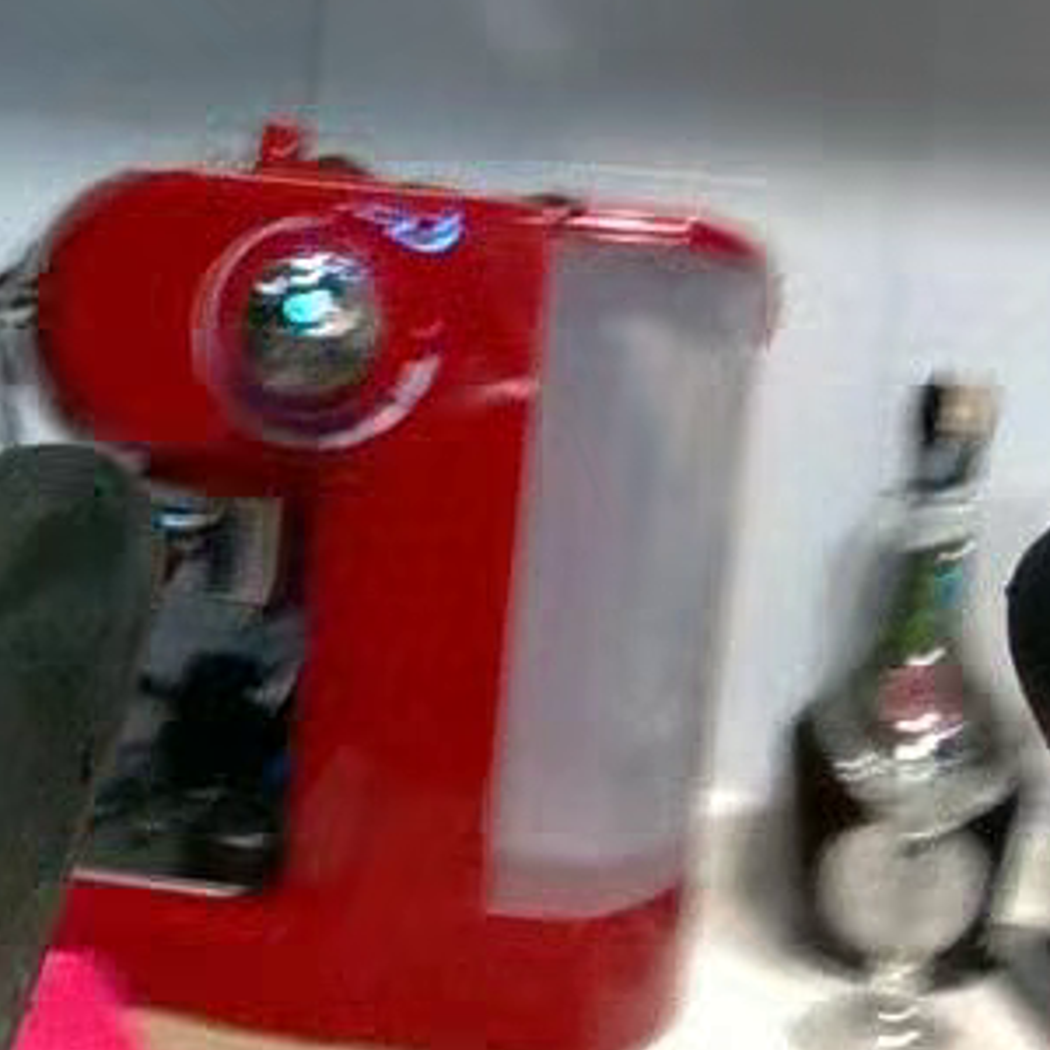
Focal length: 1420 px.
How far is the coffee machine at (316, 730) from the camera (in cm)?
45.9
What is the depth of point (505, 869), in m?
0.455
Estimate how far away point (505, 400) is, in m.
0.455
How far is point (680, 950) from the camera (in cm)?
51.2
